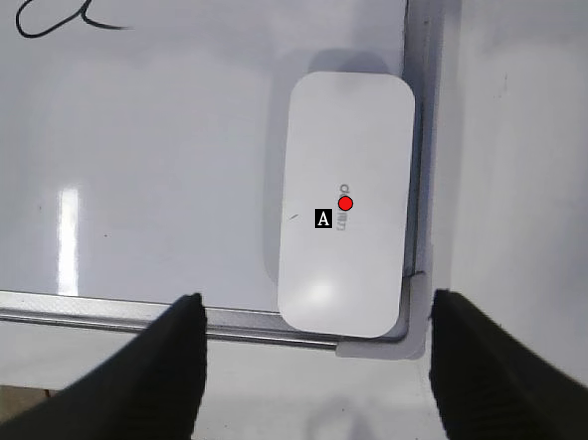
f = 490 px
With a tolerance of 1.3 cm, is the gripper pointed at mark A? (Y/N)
N
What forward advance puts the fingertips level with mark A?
12.1 cm
